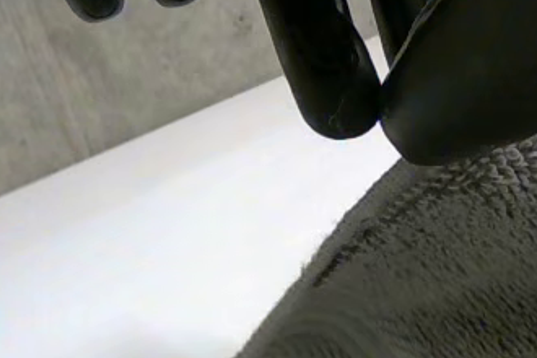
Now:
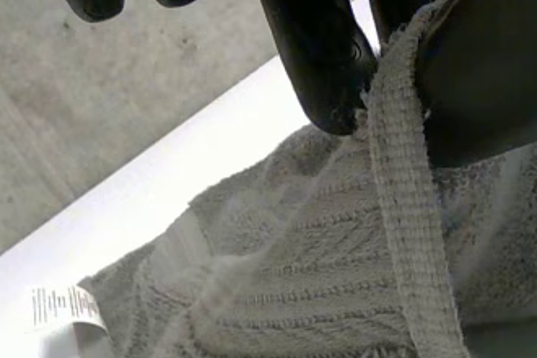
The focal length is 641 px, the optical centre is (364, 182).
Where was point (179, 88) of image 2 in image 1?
[224, 66]
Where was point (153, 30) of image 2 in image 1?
[212, 0]
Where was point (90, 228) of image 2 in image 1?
[95, 193]
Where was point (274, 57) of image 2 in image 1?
hidden
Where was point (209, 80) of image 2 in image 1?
[256, 64]
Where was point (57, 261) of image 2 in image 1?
[53, 220]
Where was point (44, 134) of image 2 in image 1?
[74, 82]
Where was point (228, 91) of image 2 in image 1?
[273, 80]
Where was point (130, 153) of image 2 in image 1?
[158, 121]
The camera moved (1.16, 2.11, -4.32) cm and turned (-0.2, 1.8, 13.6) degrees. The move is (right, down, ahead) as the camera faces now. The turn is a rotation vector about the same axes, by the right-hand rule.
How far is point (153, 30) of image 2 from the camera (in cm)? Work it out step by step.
Same point in image 1: (212, 0)
Lens distortion: small
With the camera's turn undone = (212, 0) rotated by (0.2, -1.8, -13.6) degrees = (151, 40)
Shift in y = 40 − 30 = 10 px
Pixels from centre = 40 − 182 = -142 px
Depth = (focal length × move down − pixels from centre × move ahead) / shift = (641 × 2.11 − (-142) × (-4.32)) / 10 = (1352.51 − 613.44) / 10 = 739.07 / 10 = 73.9 cm
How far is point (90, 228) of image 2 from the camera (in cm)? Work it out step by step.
Same point in image 1: (95, 193)
Lens distortion: small
With the camera's turn undone = (95, 193) rotated by (0.2, -1.8, -13.6) degrees = (81, 257)
Shift in y = 257 − 228 = 29 px
Pixels from centre = 257 − 182 = 75 px
Depth = (focal length × move down − pixels from centre × move ahead) / shift = (641 × 2.11 − 75 × (-4.32)) / 29 = (1352.51 − (-324)) / 29 = 1676.51 / 29 = 57.8 cm
